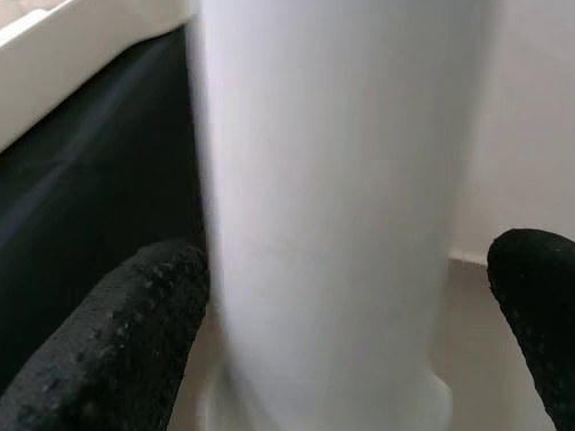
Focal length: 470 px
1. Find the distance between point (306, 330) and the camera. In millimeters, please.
That's 76 mm.
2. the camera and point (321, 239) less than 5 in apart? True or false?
True.
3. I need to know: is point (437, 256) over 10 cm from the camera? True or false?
False.
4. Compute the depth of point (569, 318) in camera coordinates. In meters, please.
0.070 m.
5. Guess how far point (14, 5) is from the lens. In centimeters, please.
Approximately 23.3 cm.
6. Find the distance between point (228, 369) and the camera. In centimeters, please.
It's 9.4 cm away.
